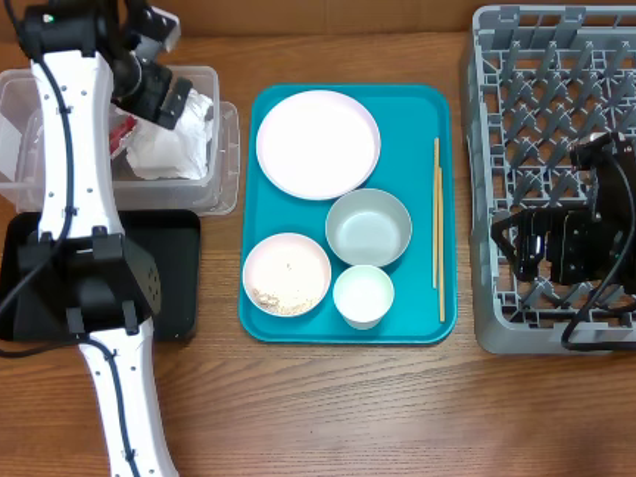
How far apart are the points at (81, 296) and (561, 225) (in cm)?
44.3
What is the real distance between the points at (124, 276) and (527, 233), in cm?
36.1
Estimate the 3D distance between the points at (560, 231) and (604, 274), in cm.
5.4
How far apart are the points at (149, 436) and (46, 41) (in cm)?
38.8
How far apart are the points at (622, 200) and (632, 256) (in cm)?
11.4
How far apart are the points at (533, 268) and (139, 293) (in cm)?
36.4
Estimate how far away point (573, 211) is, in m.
0.595
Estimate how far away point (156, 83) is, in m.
0.807
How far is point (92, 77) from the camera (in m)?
0.618
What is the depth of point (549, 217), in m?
0.596
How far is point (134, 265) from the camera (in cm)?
60.7
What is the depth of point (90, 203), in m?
0.591
